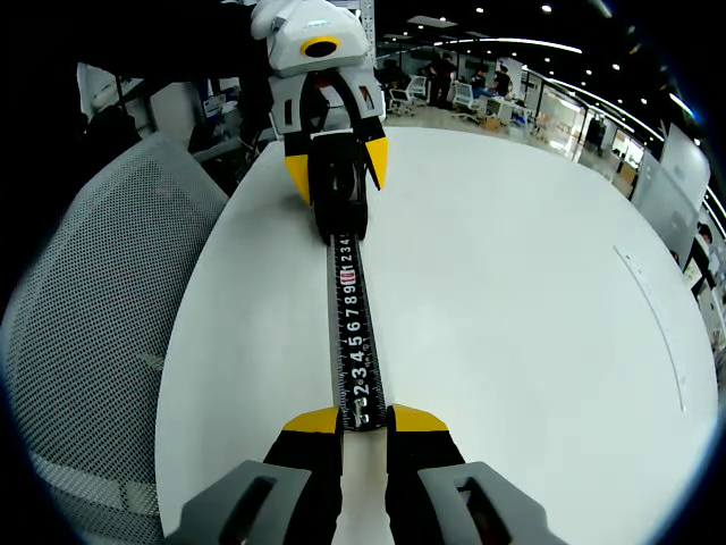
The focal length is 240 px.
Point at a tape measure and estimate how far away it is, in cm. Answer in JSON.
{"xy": [361, 400], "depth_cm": 11.8}
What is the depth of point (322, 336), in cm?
15.8
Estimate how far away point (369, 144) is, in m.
0.193
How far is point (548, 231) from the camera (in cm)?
22.8
